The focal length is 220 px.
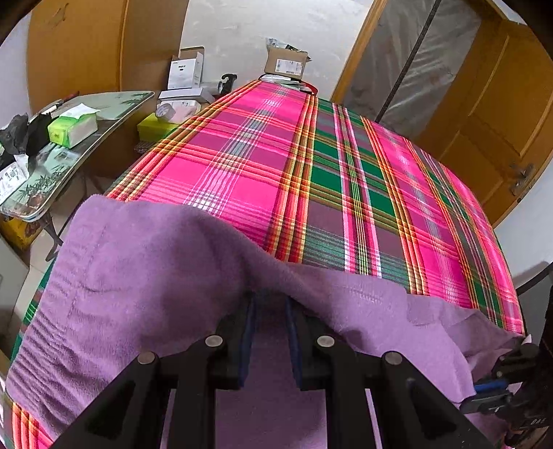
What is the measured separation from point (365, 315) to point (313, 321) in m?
0.048

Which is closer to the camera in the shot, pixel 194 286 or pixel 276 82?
pixel 194 286

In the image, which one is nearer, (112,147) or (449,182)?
(449,182)

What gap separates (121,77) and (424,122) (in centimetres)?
194.2

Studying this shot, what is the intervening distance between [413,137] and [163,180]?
6.209 feet

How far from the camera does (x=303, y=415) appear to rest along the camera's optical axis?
85 mm

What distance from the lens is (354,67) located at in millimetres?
962

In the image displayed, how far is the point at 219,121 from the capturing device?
10.78 inches

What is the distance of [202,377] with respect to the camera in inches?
2.07

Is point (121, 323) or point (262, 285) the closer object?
point (121, 323)

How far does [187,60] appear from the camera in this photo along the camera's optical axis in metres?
0.896

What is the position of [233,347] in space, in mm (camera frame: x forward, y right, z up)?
(70, -15, -44)

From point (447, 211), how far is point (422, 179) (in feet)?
0.260

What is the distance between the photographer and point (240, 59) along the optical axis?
99.0 cm

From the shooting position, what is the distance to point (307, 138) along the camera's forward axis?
304 millimetres

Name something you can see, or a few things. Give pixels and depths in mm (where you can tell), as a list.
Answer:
- wooden door [509,112]
- side table [127,104]: 496 mm
- purple fleece garment [145,275]: 94 mm
- green tissue pack [75,128]

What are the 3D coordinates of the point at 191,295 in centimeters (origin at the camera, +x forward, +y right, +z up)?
(10.1, -4.2, -3.5)

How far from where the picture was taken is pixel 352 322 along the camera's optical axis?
0.382 feet
